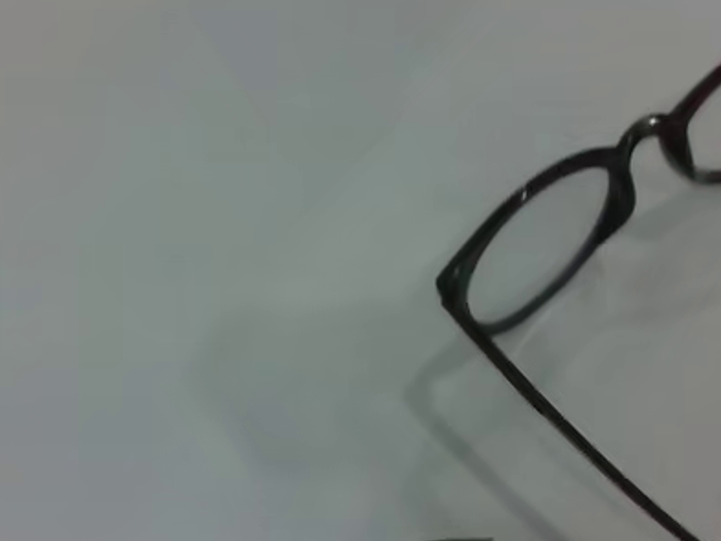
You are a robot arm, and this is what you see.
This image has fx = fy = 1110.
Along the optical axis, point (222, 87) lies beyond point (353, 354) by 7.4cm.
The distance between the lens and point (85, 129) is 41.9cm.
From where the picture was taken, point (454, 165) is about 37.3cm away.
